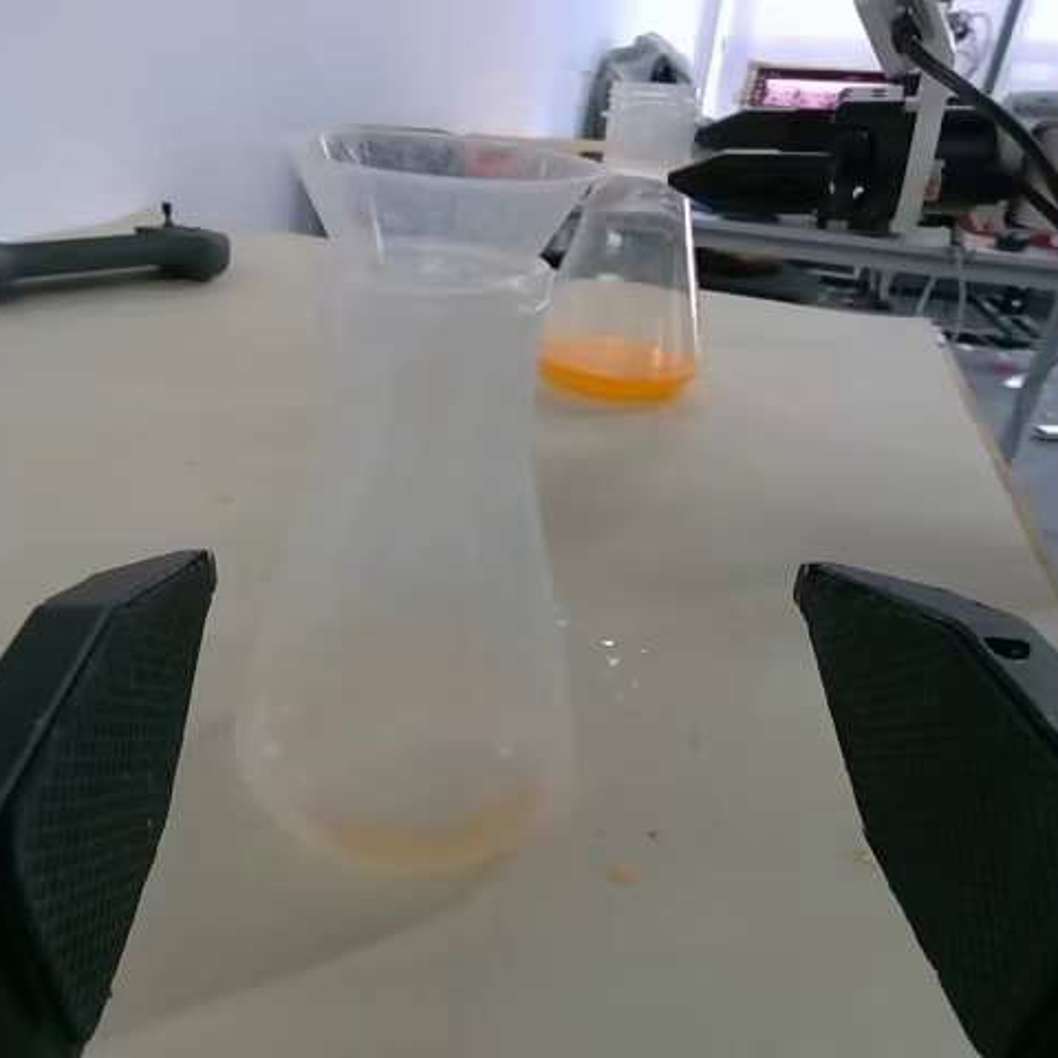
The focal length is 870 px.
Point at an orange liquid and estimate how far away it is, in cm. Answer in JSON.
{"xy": [611, 369], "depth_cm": 47.4}
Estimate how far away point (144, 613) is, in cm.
8.0
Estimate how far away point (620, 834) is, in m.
0.21
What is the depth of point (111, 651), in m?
0.07
